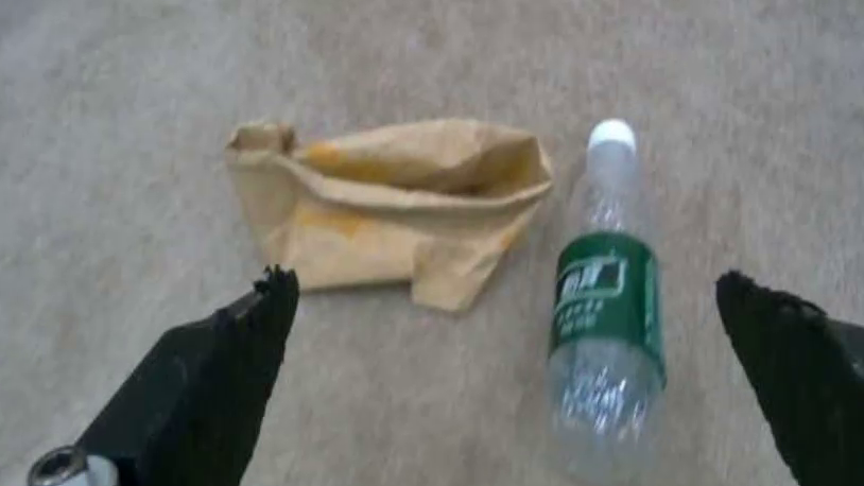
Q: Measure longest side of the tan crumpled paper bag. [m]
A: 0.172
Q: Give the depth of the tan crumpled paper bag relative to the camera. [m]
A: 0.311
